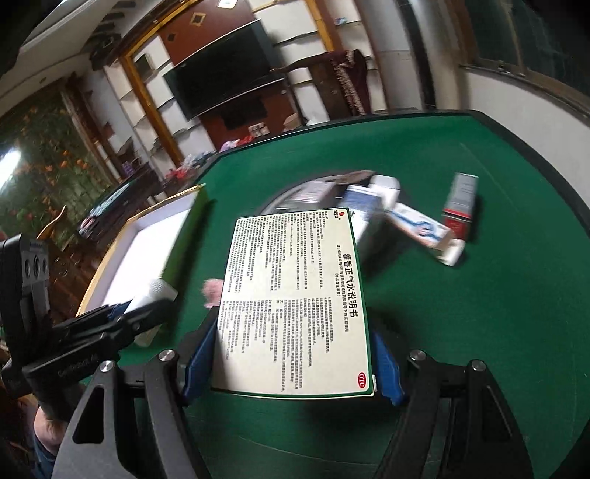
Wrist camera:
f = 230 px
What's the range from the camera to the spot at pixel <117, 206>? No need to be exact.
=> About 130 centimetres.
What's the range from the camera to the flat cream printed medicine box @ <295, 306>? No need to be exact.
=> About 11 centimetres.
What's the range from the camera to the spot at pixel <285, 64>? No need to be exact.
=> About 159 centimetres.
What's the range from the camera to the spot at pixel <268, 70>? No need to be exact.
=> About 158 centimetres.
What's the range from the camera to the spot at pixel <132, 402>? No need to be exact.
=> About 6 centimetres.
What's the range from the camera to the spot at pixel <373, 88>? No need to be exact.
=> About 154 centimetres.
